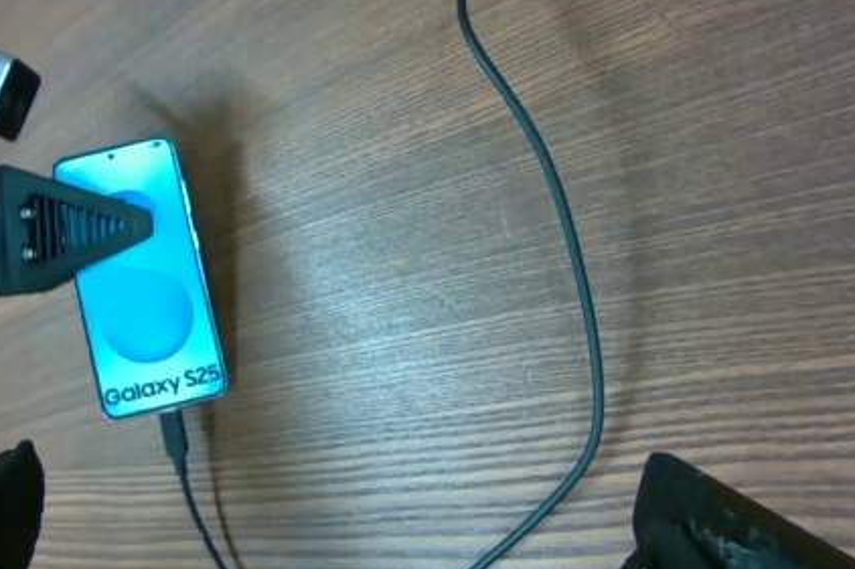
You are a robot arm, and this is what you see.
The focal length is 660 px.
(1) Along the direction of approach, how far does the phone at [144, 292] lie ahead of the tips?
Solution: About 0.235 metres along the axis.
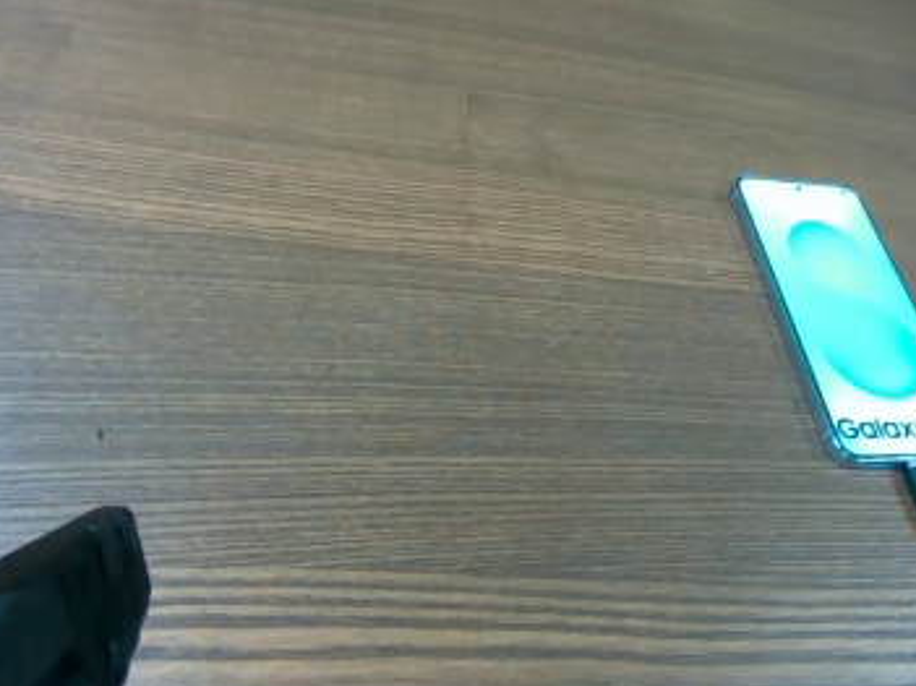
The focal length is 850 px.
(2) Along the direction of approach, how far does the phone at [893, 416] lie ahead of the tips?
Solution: About 0.195 metres along the axis.
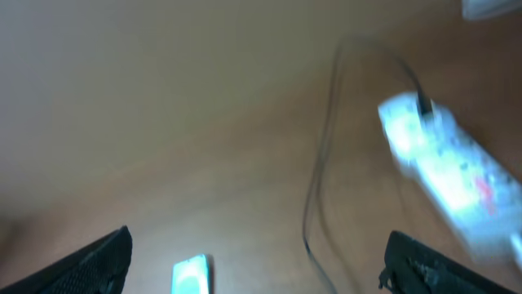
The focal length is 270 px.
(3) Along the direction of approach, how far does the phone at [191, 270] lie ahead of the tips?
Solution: About 0.213 metres along the axis.
